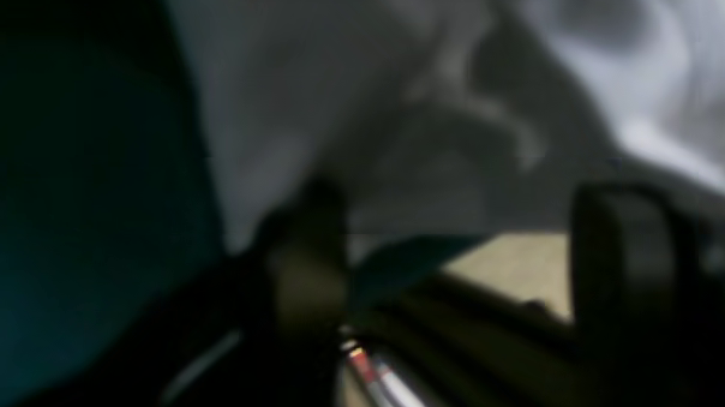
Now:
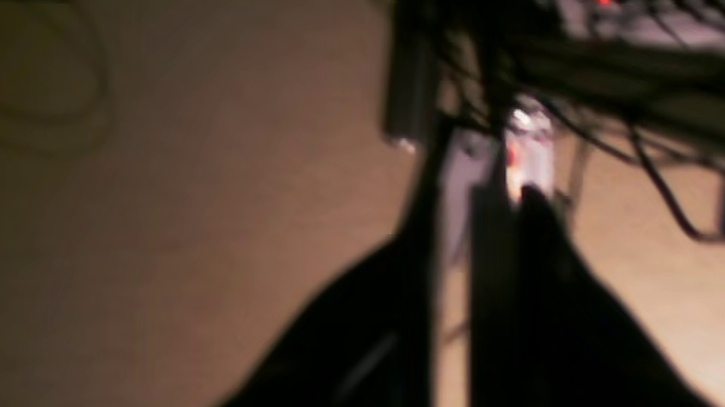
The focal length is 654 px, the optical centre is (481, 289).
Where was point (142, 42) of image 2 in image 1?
out of view
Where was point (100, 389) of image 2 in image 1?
out of view
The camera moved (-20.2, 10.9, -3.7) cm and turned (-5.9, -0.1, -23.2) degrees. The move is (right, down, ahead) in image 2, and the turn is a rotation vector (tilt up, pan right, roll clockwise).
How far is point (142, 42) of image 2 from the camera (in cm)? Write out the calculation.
Match in image 1: out of view, so can't triangulate
Depth by eye ≈ 64.3 cm
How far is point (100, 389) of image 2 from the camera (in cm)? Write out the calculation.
Match in image 1: out of view, so can't triangulate
Depth by eye ≈ 78.1 cm
